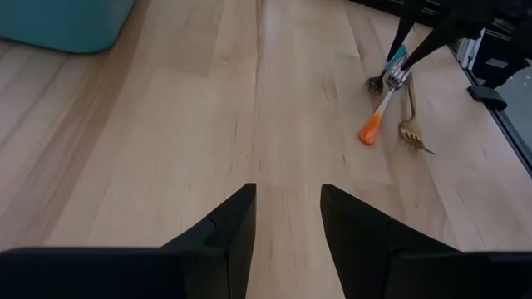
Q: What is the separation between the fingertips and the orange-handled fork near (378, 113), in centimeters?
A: 22 centimeters
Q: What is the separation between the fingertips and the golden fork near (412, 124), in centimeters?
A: 25 centimeters
